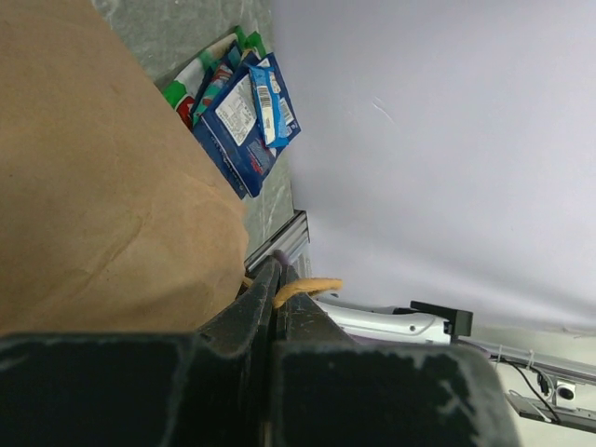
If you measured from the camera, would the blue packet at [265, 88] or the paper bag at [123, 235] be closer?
the paper bag

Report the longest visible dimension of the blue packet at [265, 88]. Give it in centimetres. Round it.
approximately 12 cm

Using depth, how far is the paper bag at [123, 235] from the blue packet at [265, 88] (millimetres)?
approximately 457 mm

